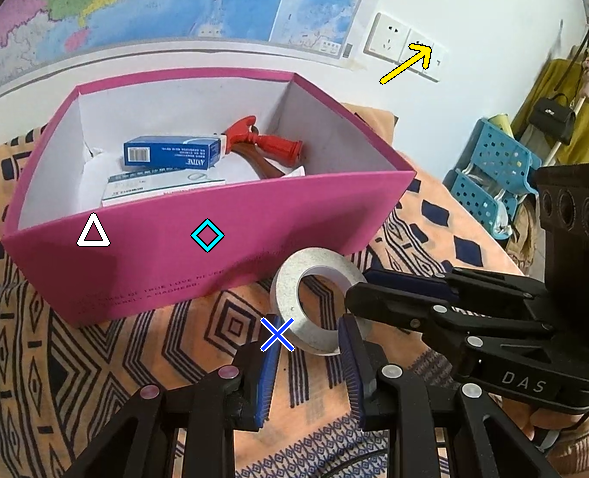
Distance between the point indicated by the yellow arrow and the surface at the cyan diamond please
58.2 centimeters
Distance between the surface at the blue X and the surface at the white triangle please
10.1 centimeters
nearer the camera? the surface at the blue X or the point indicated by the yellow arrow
the surface at the blue X
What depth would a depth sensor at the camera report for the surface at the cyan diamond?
14.7 centimeters
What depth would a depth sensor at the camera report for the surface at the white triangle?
10.2 centimeters
